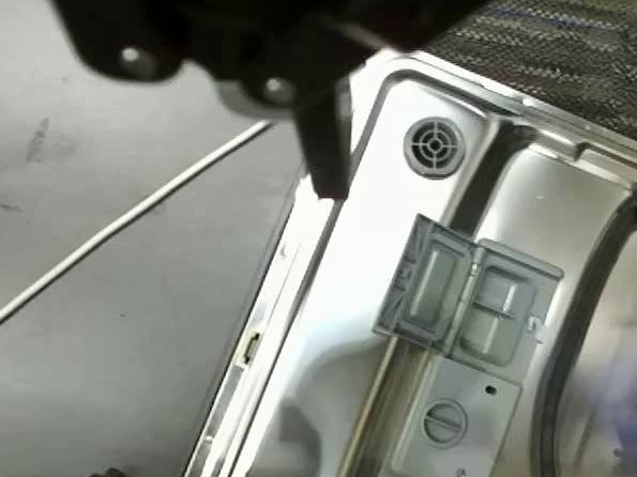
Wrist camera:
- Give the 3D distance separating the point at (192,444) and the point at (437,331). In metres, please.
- 0.142 metres
